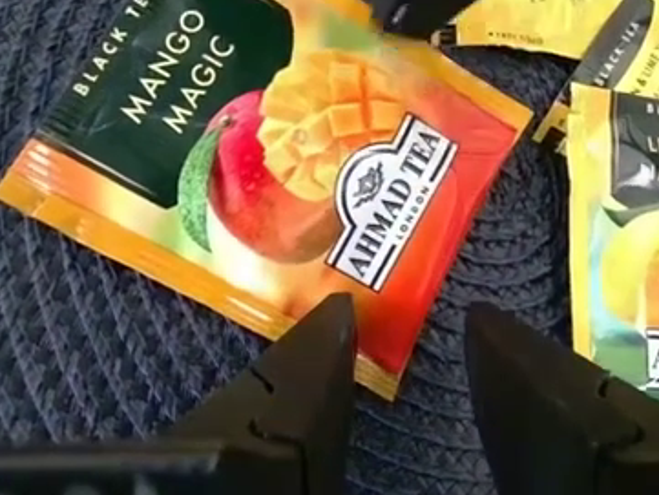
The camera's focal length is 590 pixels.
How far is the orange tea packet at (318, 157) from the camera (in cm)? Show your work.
True size ≈ 6.9 cm
Edge pixels: (100, 42), (462, 233)
Size in pixels = √((462 − 100)² + (233 − 42)²) = 409 px
Depth = focal length × true size ÷ size in pixels = 590 × 6.9 ÷ 409 = 10.0 cm
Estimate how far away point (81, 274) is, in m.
0.089
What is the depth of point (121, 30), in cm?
9.7
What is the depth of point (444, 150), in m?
0.108
